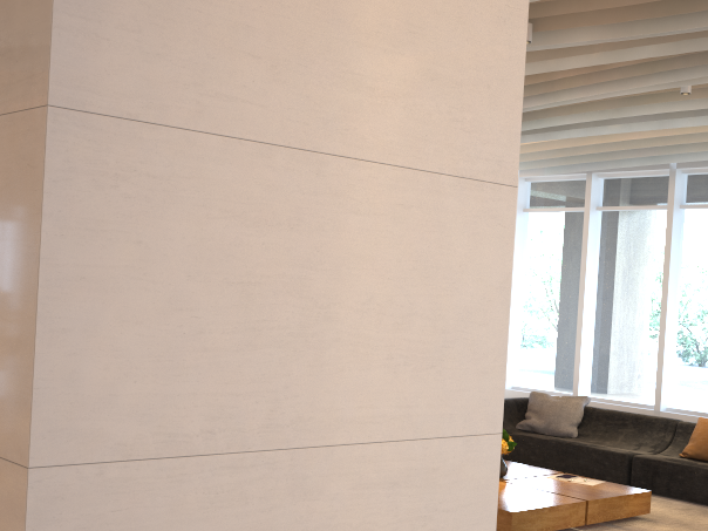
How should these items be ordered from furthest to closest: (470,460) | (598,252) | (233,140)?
(598,252) → (470,460) → (233,140)

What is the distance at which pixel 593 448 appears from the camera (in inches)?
358

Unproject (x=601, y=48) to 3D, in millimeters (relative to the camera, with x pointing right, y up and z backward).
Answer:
(1954, 1705, -8226)

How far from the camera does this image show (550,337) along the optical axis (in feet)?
51.6

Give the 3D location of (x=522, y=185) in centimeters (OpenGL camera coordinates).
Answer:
(262, 124, -1618)

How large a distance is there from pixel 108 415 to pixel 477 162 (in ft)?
3.65

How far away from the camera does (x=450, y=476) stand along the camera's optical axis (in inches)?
98.1

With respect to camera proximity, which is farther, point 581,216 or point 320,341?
point 581,216

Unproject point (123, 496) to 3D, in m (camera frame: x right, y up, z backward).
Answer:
(-0.43, -0.43, -1.92)

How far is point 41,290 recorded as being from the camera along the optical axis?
1.81 metres

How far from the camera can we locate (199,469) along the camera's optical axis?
79.7 inches

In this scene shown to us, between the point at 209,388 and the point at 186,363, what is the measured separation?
7 centimetres

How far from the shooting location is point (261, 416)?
2117mm

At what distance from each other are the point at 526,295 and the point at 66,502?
14659mm

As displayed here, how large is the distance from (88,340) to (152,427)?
0.70 feet

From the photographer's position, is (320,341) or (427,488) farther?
(427,488)

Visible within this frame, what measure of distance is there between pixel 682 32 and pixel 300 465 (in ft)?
19.4

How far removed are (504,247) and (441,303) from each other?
10.2 inches

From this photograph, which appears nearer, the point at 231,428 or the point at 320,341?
the point at 231,428

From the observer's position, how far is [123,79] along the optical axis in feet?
6.25

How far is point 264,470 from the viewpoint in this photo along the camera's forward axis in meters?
2.12

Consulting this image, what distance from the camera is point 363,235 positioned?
2292 mm

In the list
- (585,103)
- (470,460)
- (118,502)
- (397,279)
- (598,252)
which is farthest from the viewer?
(598,252)
